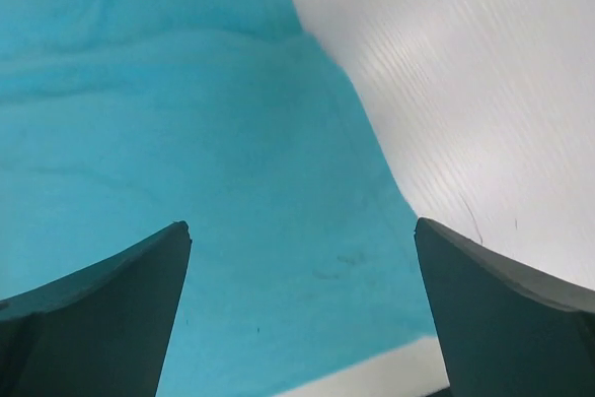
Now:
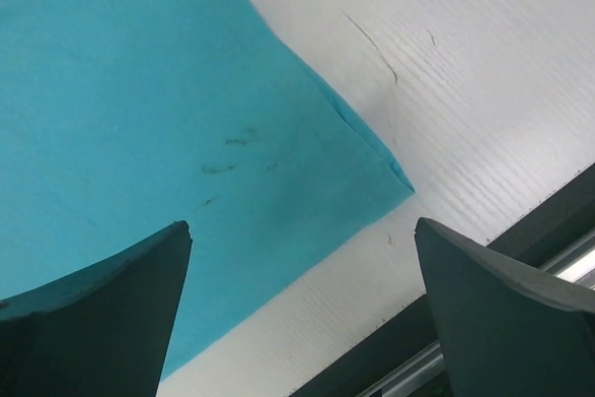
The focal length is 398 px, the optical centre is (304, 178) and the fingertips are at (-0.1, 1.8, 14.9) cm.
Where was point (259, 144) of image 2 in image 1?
[365, 266]
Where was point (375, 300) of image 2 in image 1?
[419, 382]
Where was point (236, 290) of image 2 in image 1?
[311, 361]
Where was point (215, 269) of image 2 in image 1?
[300, 343]
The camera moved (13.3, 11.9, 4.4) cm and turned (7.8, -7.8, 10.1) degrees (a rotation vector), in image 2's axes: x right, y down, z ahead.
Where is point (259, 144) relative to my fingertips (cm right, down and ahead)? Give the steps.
Same point in image 1: (365, 266)
Lens distortion: small
Corrected for the turn = (365, 266) rotated by (-7.8, 7.8, -10.1) degrees = (446, 311)
Parallax in x = 446 − 259 = 187 px
Pixels from centre = 446 − 304 = 142 px
Depth = (focal length × move right − pixels from centre × move ahead) / parallax = (398 × 13.3 − 142 × 4.4) / 187 = (5293.4 − 624.8) / 187 = 4668.6 / 187 = 25.0 cm
Right of the camera = (x − centre x) × depth / focal length = (259 − 304) × 25.0 / 398 = -2.8 cm
Down from the camera = (y − centre y) × depth / focal length = (144 − 178) × 25.0 / 398 = -2.1 cm
From the fingertips = (right, down, depth) − fingertips = (-2.8, -2.1, 25.0) − (-0.1, 1.8, 14.9) = (-2.7, -3.9, 10.1) cm
Between the fingers? no
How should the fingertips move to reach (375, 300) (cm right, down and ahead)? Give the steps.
Same point in image 1: (419, 382)
Lens distortion: small
Corrected for the turn = (419, 382) rotated by (-7.8, 7.8, -10.1) degrees = (538, 438)
Parallax in x = 538 − 375 = 163 px
Pixels from centre = 538 − 304 = 234 px
Depth = (focal length × move right − pixels from centre × move ahead) / parallax = (398 × 13.3 − 234 × 4.4) / 163 = (5293.4 − 1029.6) / 163 = 4263.8 / 163 = 26.2 cm
Right of the camera = (x − centre x) × depth / focal length = (375 − 304) × 26.2 / 398 = 4.7 cm
Down from the camera = (y − centre y) × depth / focal length = (300 − 178) × 26.2 / 398 = 8.0 cm
From the fingertips = (right, down, depth) − fingertips = (4.7, 8.0, 26.2) − (-0.1, 1.8, 14.9) = (4.8, 6.2, 11.3) cm
Between the fingers? no
